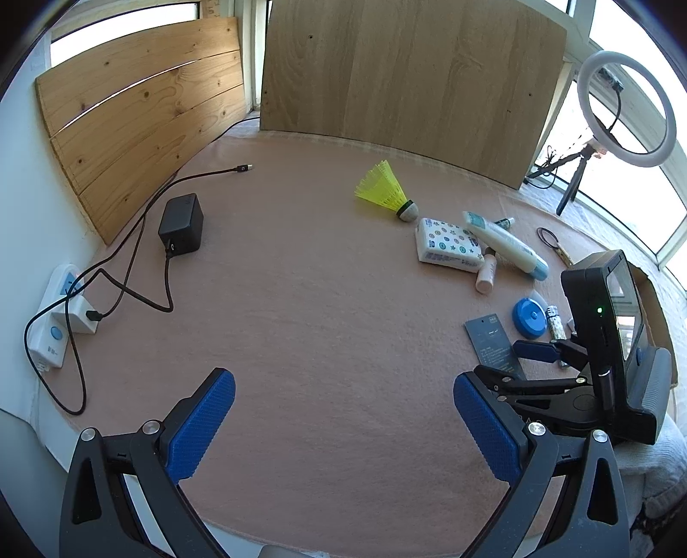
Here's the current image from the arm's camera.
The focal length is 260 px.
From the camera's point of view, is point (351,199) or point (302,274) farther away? point (351,199)
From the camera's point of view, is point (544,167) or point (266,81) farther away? point (544,167)
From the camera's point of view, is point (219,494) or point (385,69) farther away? point (385,69)
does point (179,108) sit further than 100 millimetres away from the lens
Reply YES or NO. YES
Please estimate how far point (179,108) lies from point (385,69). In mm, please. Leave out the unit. 357
